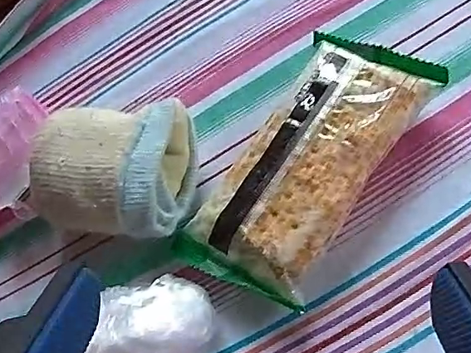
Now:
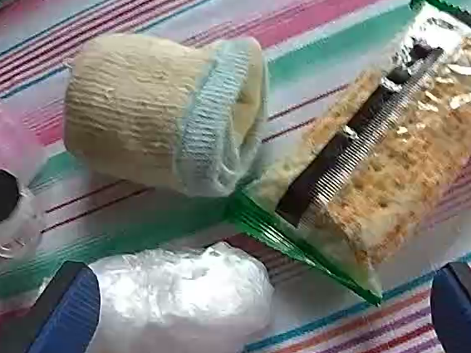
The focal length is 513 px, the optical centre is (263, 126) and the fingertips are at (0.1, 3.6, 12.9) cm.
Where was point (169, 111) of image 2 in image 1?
[109, 171]
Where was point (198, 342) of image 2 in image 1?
out of view
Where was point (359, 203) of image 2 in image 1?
[274, 228]
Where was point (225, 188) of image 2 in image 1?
[166, 229]
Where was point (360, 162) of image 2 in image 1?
[272, 193]
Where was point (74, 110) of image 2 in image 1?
[37, 180]
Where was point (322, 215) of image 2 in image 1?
[245, 242]
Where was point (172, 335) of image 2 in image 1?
out of view
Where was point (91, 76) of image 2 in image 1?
[46, 150]
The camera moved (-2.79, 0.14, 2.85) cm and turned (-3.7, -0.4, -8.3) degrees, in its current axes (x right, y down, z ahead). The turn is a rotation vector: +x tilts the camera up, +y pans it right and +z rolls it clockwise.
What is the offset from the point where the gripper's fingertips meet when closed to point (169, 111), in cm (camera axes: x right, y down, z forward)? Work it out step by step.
In image 1: (109, 171)
Lens distortion: too large to triangulate
Depth by eye ≈ 15.9 cm
Right of the camera = (x - centre x) * depth / focal length = (169 - 263) * 15.9 / 513 = -2.9 cm
Down from the camera = (y - centre y) * depth / focal length = (111 - 126) * 15.9 / 513 = -0.5 cm
From the fingertips = (right, down, depth) - fingertips = (-2.9, -0.5, 15.9) - (0.1, 3.6, 12.9) = (-3.0, -4.1, 3.0) cm
Would closing now pinch that exact spot? no
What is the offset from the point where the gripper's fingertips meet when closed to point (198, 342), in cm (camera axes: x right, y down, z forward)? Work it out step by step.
In image 1: out of view, so can't triangulate
Depth by eye ≈ 13.3 cm
Right of the camera ≈ -1.8 cm
Down from the camera ≈ 6.0 cm
From the fingertips = (right, down, depth) - fingertips = (-1.8, 6.0, 13.3) - (0.1, 3.6, 12.9) = (-1.9, 2.4, 0.4) cm
Would closing now pinch that exact spot? no
